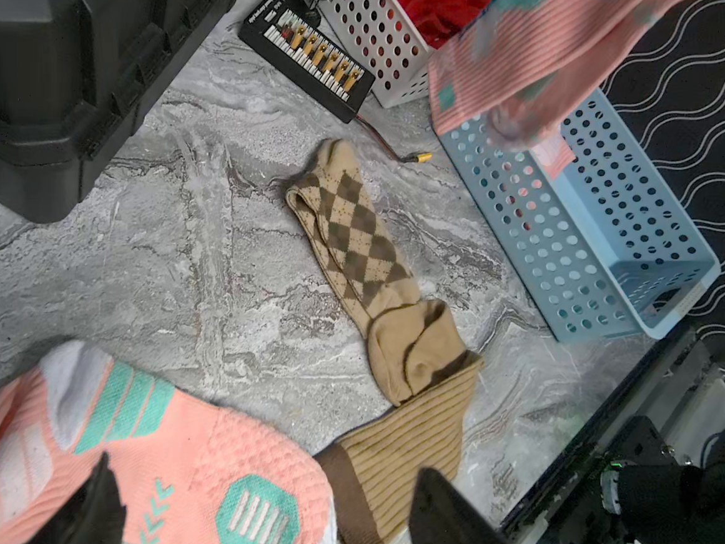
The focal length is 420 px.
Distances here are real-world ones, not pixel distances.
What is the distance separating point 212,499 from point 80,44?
9.24 inches

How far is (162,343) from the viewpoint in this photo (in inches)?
10.62

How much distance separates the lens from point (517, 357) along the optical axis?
0.460 metres

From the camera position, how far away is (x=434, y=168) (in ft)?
1.629

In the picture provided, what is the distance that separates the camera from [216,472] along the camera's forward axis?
0.795 ft

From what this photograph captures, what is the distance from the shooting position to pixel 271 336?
0.317m

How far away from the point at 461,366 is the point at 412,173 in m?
0.197

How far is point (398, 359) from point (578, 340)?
216mm

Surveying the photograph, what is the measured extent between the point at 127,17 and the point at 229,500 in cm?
25.6

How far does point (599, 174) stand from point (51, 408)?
65.5 cm

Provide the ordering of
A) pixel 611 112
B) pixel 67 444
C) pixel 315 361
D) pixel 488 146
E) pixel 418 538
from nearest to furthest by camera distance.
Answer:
1. pixel 418 538
2. pixel 67 444
3. pixel 315 361
4. pixel 488 146
5. pixel 611 112

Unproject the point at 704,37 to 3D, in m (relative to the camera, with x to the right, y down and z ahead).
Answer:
(0.373, -0.249, 0.562)

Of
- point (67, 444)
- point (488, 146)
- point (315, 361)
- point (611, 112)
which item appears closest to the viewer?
point (67, 444)

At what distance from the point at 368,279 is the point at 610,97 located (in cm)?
47.4

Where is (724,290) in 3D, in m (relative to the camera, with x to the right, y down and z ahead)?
(0.427, 0.020, 0.625)

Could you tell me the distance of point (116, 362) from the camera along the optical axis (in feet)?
0.755

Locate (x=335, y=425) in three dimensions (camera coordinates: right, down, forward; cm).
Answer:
(-2.3, 10.8, 32.4)

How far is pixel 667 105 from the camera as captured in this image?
60.4 centimetres

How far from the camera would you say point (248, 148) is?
0.364 m

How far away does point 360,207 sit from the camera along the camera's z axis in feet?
1.299

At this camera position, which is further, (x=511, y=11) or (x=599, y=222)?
(x=599, y=222)

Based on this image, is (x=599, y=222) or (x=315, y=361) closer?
(x=315, y=361)

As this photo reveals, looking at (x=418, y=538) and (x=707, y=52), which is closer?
(x=418, y=538)
